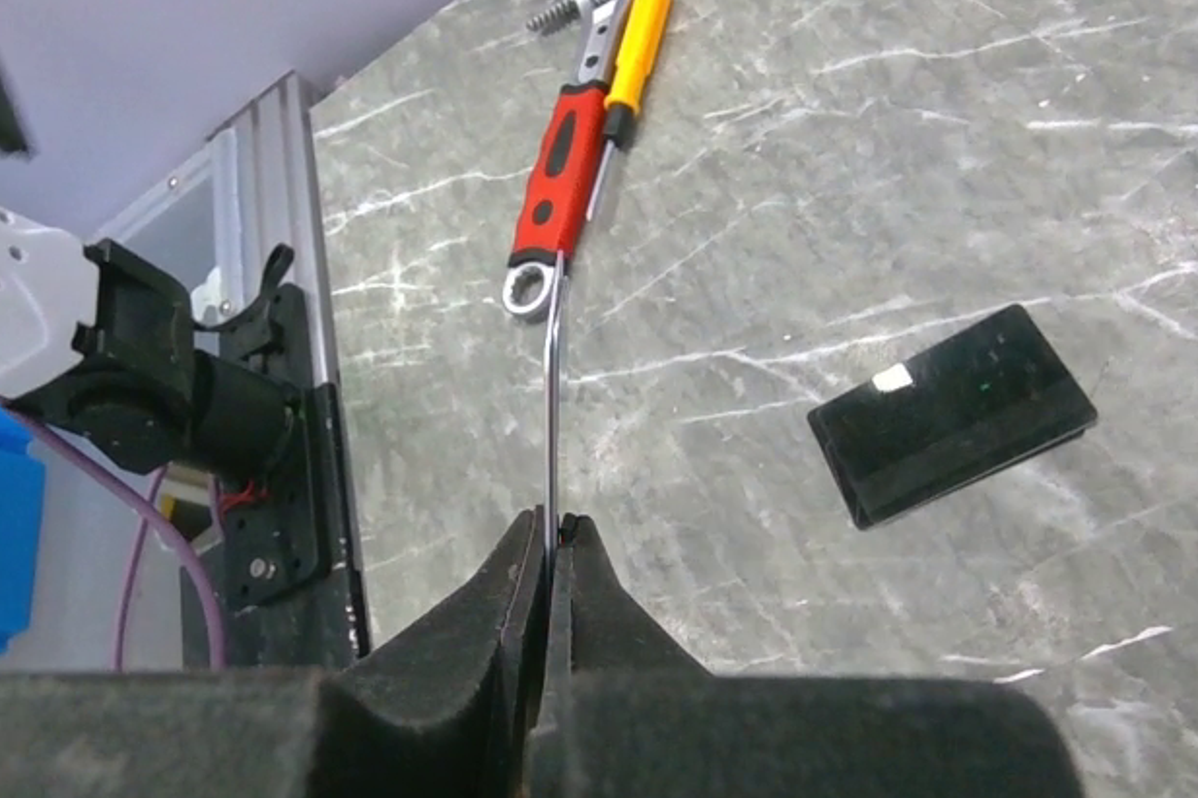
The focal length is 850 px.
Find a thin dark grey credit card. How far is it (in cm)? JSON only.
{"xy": [958, 412], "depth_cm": 31.4}
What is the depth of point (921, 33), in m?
0.376
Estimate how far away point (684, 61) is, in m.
0.443
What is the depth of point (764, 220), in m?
0.386
